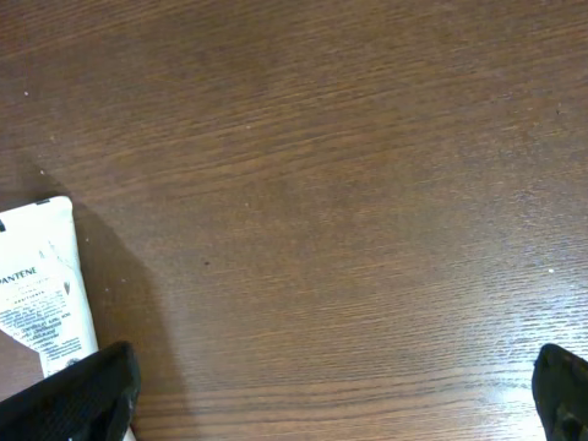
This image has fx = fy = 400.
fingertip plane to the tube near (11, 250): 13.5 cm
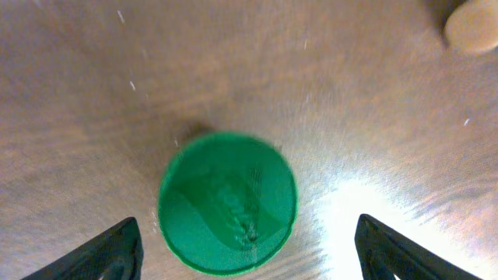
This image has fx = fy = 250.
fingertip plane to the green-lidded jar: 2.4 cm
